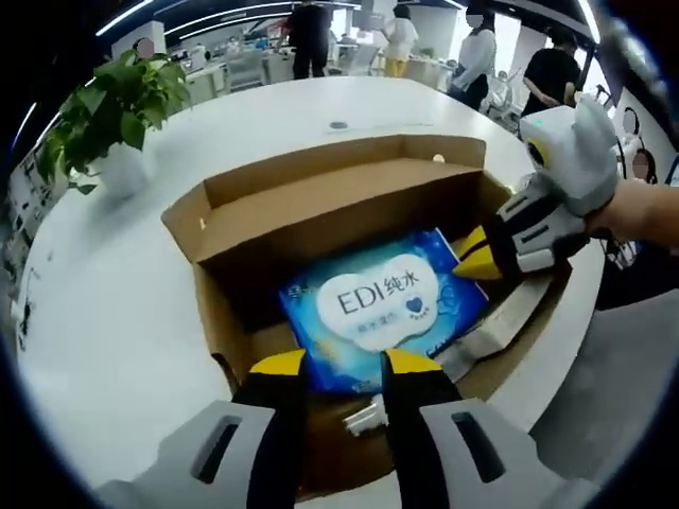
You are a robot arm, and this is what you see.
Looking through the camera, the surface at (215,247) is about 5.3 in away.
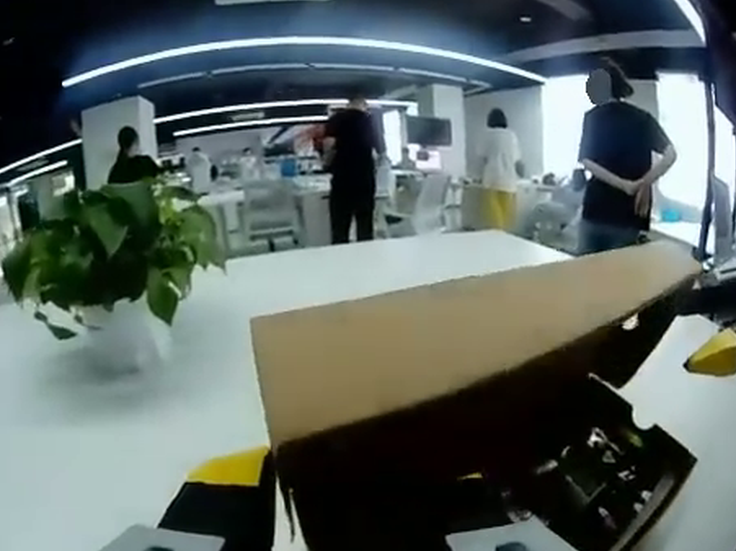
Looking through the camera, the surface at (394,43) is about 151.7 in away.
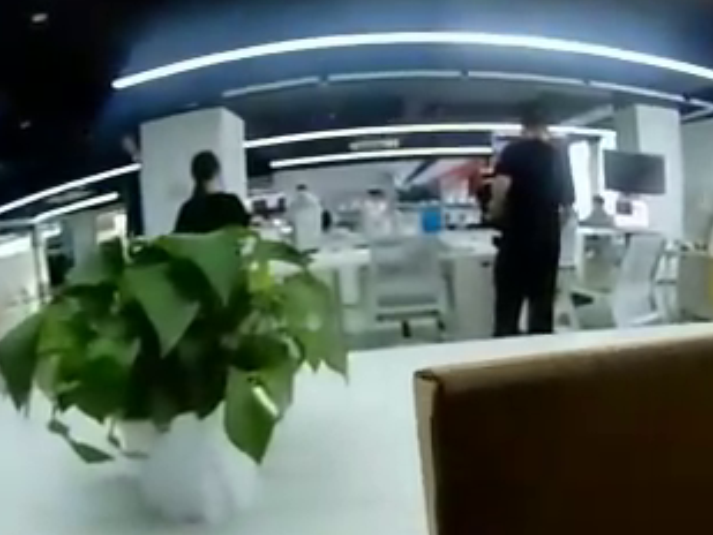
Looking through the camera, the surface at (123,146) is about 217.4 in away.
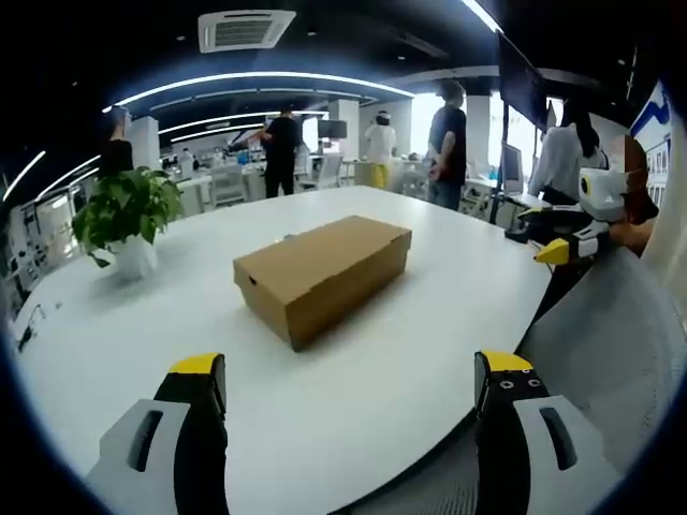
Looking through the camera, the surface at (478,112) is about 146.3 in away.
